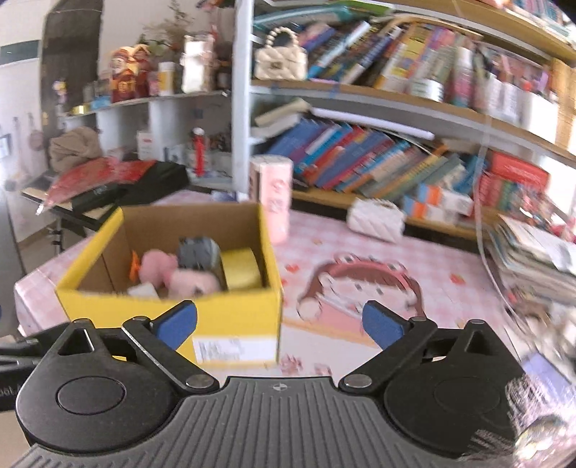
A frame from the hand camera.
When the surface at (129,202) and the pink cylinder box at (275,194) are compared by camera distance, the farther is the surface at (129,202).
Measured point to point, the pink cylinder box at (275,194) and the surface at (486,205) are 58 centimetres apart.
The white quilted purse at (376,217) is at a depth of 54 centimetres.
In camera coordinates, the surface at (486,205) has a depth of 57 centimetres.
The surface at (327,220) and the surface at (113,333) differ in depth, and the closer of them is the surface at (113,333).
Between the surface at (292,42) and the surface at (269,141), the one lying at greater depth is the surface at (269,141).
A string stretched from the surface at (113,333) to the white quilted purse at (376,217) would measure 54 centimetres.
